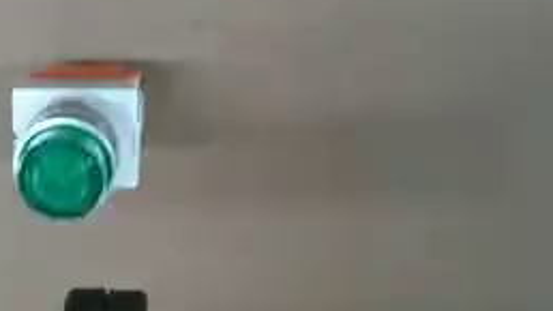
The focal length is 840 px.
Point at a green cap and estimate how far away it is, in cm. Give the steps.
Position in the image: (67, 161)
Opposite edges: (16, 169), (112, 169)
Span in pixels = 112 − 16 = 96 px
Actual span ≈ 2.5 cm
Depth = focal length × actual span / span in pixels = 840 × 2.5 / 96 = 21.9 cm
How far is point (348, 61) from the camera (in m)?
0.28
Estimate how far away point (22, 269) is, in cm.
29.6
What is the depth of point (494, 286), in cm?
29.6
